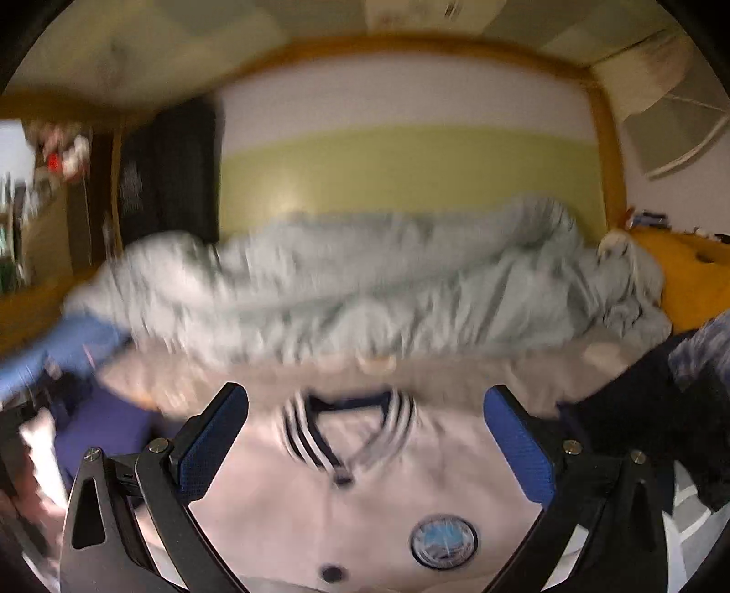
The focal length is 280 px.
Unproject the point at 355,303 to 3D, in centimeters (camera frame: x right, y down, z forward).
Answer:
(-1.5, -0.3, 51.8)

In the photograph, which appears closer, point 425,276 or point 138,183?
point 425,276

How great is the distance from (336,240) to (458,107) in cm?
66.0

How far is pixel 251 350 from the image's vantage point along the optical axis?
0.515 meters

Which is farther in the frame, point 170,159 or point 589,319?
point 170,159

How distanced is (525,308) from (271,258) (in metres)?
0.513

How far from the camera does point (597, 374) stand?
13.60 inches

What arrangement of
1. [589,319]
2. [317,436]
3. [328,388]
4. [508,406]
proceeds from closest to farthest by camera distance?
1. [508,406]
2. [317,436]
3. [328,388]
4. [589,319]

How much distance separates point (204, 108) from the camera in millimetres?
684

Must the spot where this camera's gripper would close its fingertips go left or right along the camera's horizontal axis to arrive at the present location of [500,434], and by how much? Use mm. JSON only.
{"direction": "right", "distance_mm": 50}

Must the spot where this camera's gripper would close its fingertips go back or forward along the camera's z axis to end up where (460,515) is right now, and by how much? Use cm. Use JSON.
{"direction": "forward", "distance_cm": 6.6}

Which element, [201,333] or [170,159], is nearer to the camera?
[201,333]

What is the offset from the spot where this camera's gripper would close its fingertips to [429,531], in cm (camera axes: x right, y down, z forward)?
(5.7, 16.5, 5.6)

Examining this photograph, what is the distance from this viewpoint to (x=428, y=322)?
0.480m

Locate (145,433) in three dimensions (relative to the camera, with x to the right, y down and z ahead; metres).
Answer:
(-0.312, 0.184, 0.281)

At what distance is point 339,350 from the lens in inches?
19.86

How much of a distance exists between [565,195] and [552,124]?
0.920 feet

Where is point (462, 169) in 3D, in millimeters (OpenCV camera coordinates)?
(316, -429, 780)

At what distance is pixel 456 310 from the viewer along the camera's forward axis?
0.485 meters

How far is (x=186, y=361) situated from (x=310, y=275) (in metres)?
0.350

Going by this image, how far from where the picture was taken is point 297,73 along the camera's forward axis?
2.323ft

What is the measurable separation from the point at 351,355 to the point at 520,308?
329 millimetres

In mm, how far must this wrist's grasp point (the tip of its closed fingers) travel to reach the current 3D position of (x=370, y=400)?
279

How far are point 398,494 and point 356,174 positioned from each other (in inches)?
32.70

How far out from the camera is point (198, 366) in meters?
0.505

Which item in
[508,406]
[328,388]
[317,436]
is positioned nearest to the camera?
[508,406]

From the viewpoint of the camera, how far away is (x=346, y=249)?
54.1 centimetres
